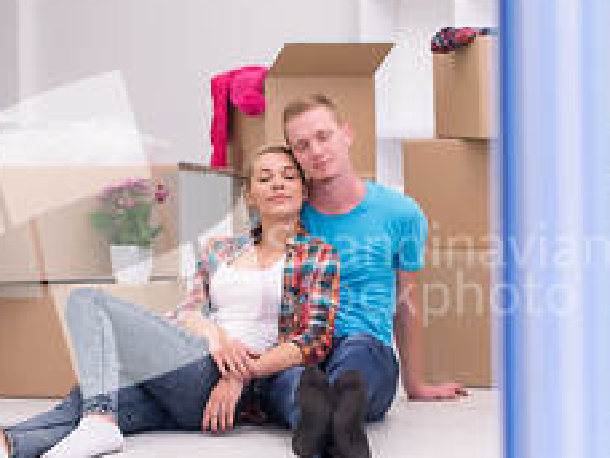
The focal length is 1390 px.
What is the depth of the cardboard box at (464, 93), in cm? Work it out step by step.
Edge pixels: (479, 35), (479, 139)
Actual span ≈ 26.8 cm
Span in pixels = 139 - 35 = 104 px
Distance from the camera = focal length · actual span / span in pixels = 1390 · 26.8 / 104 = 358.2 cm
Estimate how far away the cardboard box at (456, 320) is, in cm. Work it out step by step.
Edge pixels: (462, 236), (463, 386)
Actual span ≈ 38.3 cm
Span in pixels = √((463 - 462)² + (386 - 236)²) = 150 px
Distance from the camera = focal length · actual span / span in pixels = 1390 · 38.3 / 150 = 354.9 cm
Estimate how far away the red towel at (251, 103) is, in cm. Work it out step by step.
Edge pixels: (237, 68), (226, 166)
Actual span ≈ 26.2 cm
Span in pixels = √((237 - 226)² + (166 - 68)²) = 99 px
Distance from the camera = focal length · actual span / span in pixels = 1390 · 26.2 / 99 = 367.9 cm
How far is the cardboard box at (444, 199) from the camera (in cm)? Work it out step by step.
Edge pixels: (431, 138), (431, 249)
Actual span ≈ 28.8 cm
Span in pixels = 249 - 138 = 111 px
Distance from the camera = focal length · actual span / span in pixels = 1390 · 28.8 / 111 = 360.6 cm
